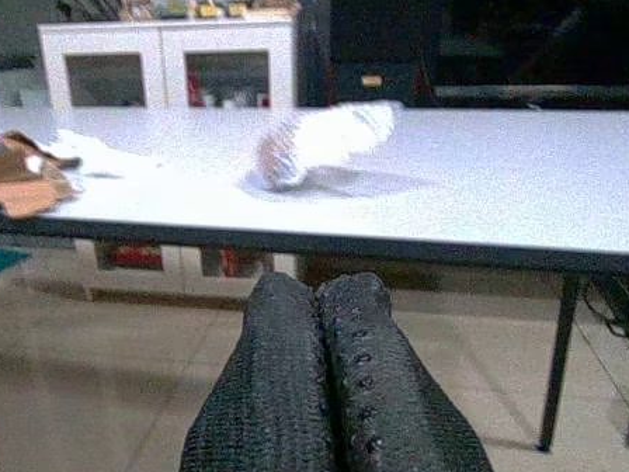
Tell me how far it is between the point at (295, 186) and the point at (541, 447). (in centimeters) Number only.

88.6

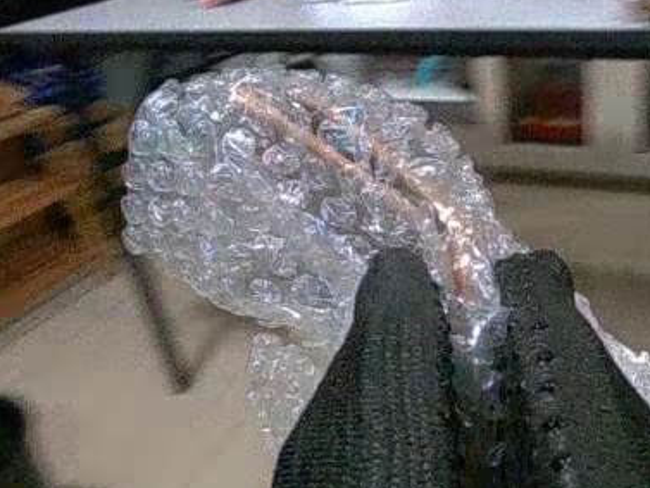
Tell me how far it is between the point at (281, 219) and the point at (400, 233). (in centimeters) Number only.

2.2

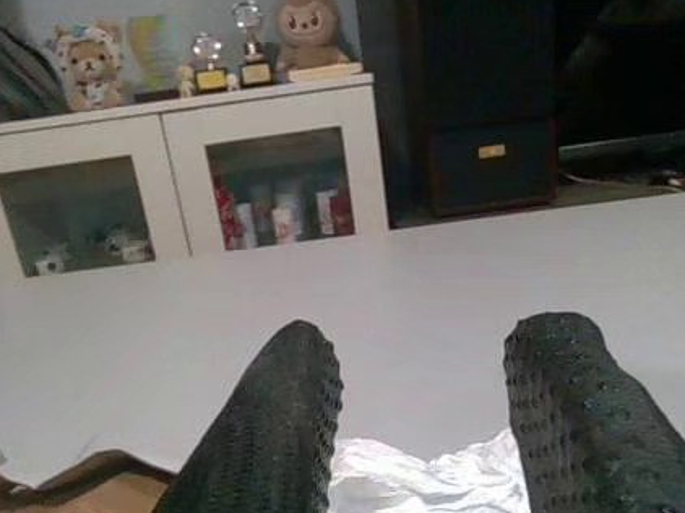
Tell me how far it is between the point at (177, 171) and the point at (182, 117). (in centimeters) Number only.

8.6

